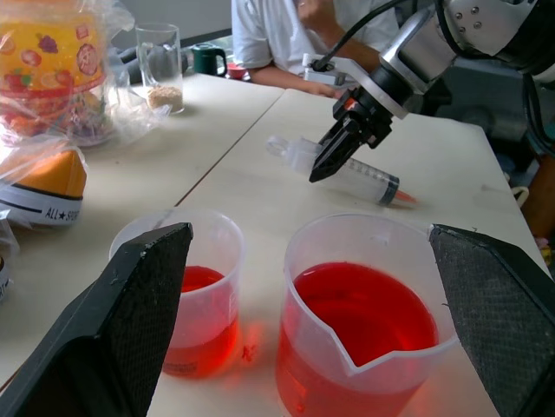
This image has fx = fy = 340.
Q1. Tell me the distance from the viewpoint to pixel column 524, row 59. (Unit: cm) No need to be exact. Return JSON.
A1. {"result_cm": 28}

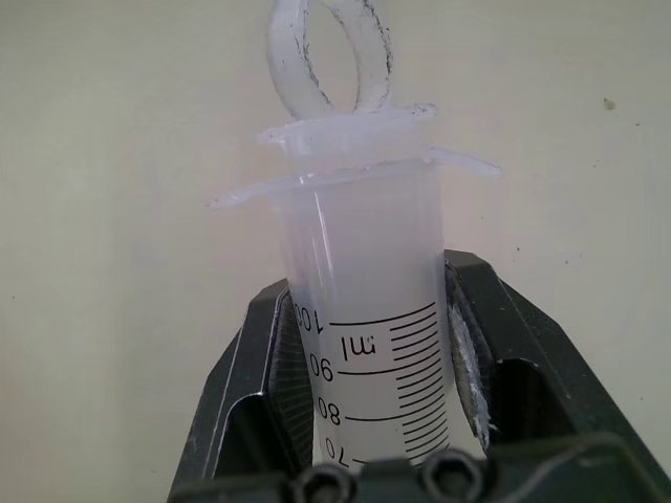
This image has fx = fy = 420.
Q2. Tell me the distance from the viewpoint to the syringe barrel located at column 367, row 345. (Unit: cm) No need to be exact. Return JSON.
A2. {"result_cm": 8}

